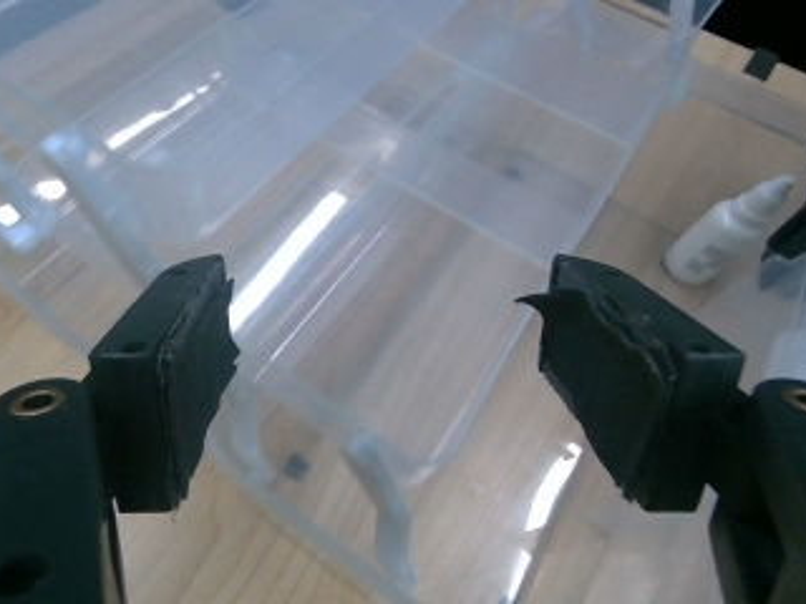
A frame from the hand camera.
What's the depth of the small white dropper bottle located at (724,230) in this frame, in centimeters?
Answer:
31 cm or so.
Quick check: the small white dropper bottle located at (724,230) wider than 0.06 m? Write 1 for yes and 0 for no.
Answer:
0
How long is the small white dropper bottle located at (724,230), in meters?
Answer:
Around 0.09 m, longest side.
